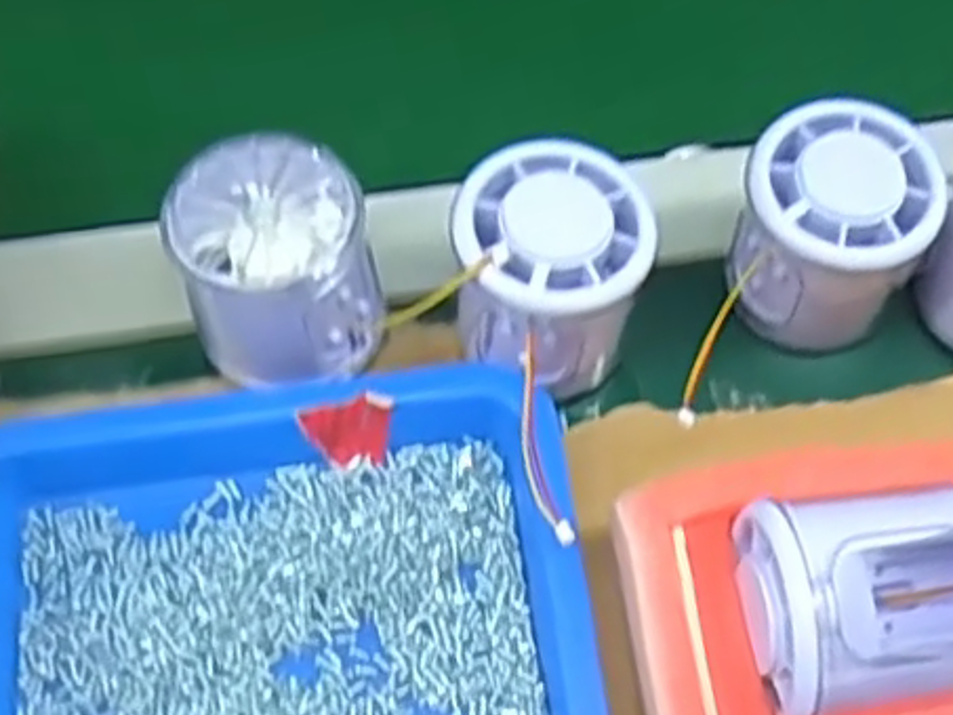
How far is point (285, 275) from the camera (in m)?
0.324
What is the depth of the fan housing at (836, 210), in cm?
36.0
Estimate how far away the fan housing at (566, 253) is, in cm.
35.1
